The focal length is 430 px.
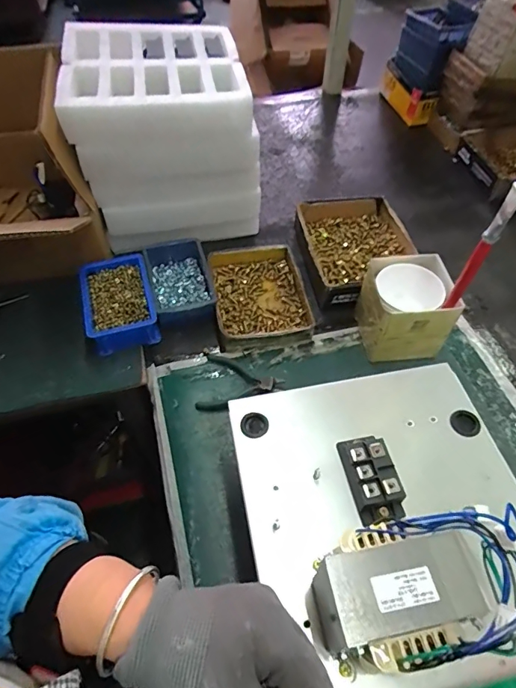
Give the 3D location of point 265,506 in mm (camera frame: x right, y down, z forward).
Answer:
(7, 151, 400)

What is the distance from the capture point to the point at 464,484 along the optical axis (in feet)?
1.367

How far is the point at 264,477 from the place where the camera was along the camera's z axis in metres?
0.415

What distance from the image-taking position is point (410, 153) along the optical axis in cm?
101.6

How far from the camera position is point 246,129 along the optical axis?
62.6 centimetres

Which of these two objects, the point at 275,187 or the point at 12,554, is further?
the point at 275,187

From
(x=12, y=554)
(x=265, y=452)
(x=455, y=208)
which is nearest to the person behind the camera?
(x=12, y=554)

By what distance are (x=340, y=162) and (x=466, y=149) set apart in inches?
10.48

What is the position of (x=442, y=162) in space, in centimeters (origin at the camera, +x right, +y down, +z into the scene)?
(42.3, -41.6, 98.9)

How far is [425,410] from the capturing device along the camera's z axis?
0.457 m

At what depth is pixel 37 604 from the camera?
0.267m

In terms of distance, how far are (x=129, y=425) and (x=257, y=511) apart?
0.705 meters

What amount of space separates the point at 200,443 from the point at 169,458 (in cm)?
4.3

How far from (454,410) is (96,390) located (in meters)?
0.456

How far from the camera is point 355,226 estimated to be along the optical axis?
0.796m

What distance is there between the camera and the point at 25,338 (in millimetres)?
650

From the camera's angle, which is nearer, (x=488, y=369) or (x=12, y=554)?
(x=12, y=554)

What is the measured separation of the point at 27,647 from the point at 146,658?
81mm

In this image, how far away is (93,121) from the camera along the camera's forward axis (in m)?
0.572

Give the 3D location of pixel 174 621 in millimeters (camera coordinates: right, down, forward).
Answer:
(-49, 164, 255)

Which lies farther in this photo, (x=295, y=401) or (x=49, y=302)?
(x=49, y=302)

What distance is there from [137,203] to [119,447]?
1.956 ft

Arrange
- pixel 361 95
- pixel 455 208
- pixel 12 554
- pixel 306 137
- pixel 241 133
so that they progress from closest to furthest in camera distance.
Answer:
pixel 12 554, pixel 241 133, pixel 455 208, pixel 306 137, pixel 361 95
